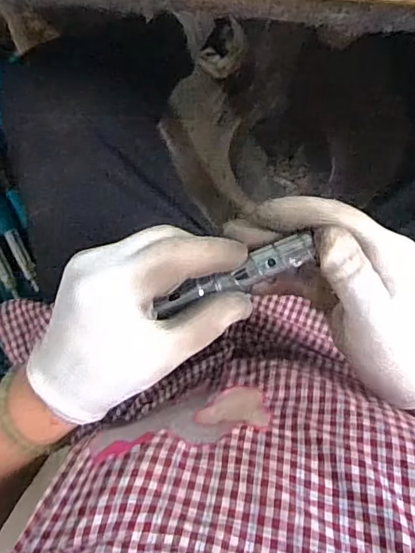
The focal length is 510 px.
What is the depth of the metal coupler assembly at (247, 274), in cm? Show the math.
Opposite edges: (153, 314), (314, 242)
Physical size ≈ 10.1 cm
Size in the image = √((314 − 153)² + (314 − 242)²) = 176 px
Depth = focal length × physical size / size in the image = 510 × 10.1 / 176 = 29.3 cm
